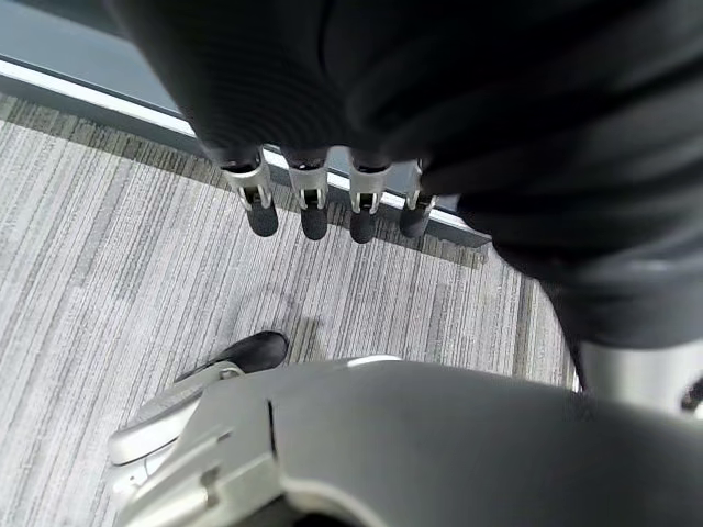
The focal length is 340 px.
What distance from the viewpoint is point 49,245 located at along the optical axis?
48.7 cm

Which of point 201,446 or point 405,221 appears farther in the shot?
point 405,221

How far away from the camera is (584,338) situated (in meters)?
0.098

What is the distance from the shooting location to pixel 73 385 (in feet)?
1.555

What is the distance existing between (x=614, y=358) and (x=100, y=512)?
0.632m

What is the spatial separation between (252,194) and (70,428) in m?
0.526

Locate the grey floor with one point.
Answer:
(111, 287)

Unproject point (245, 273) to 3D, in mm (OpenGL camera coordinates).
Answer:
(-185, 15, -558)

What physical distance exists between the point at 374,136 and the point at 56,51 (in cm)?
56.2

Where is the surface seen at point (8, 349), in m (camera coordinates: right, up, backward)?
(-0.471, -0.089, -0.458)

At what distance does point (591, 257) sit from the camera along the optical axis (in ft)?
0.218

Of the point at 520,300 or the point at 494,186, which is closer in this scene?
the point at 494,186

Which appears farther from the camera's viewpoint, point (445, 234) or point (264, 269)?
point (445, 234)

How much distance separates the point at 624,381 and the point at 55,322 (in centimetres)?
62.5

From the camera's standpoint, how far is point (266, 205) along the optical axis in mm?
162

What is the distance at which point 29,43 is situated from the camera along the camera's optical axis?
40.5 cm

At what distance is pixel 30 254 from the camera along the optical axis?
0.478m

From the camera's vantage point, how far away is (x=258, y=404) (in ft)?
0.461
